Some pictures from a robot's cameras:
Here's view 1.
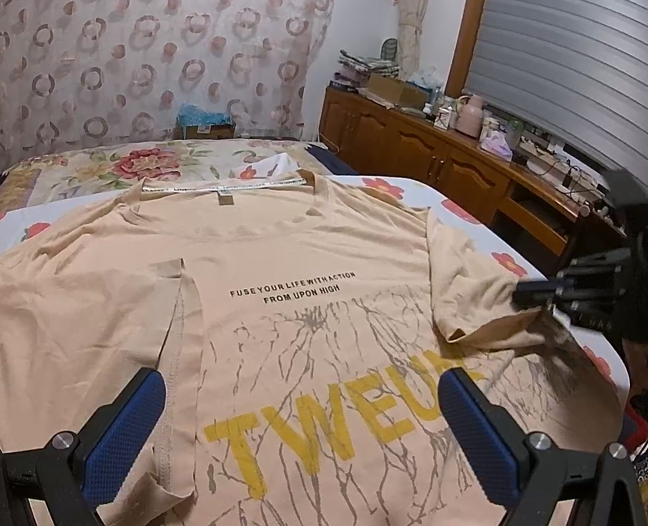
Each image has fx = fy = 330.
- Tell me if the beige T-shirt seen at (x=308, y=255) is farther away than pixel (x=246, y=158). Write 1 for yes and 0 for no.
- 0
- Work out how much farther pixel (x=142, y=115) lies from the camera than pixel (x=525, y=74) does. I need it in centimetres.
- 28.0 centimetres
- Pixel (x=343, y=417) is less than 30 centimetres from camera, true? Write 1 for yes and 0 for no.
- 1
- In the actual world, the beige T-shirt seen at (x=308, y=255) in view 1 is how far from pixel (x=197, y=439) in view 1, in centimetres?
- 17.8 centimetres
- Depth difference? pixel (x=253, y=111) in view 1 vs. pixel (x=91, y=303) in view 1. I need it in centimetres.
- 173.9 centimetres
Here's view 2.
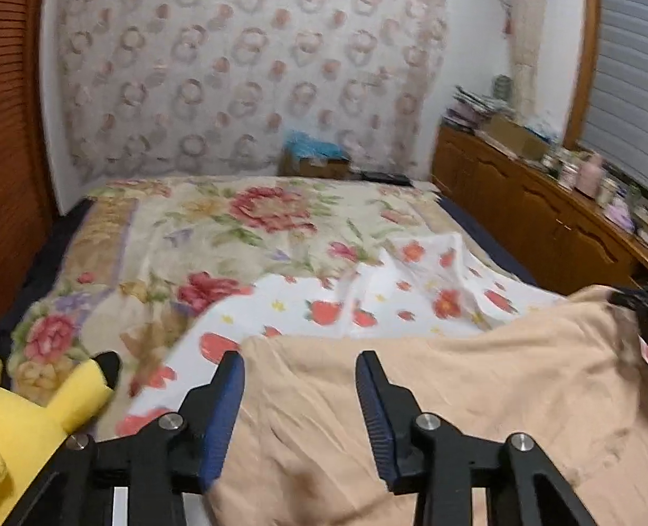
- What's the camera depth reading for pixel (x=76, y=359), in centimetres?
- 36.8 centimetres
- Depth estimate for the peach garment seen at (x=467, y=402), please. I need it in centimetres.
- 19.5 centimetres
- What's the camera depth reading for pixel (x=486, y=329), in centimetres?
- 50.6 centimetres
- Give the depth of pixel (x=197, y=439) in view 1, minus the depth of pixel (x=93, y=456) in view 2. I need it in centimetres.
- 7.6 centimetres
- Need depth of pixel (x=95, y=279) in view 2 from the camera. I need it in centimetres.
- 54.7 centimetres
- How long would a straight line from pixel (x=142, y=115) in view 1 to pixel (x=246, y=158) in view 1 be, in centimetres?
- 97.9 centimetres
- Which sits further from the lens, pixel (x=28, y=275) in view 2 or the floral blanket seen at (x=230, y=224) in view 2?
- the floral blanket seen at (x=230, y=224) in view 2
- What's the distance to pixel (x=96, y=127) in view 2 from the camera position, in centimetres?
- 132.8 centimetres
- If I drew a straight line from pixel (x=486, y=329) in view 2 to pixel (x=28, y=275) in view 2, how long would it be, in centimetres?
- 95.1 centimetres
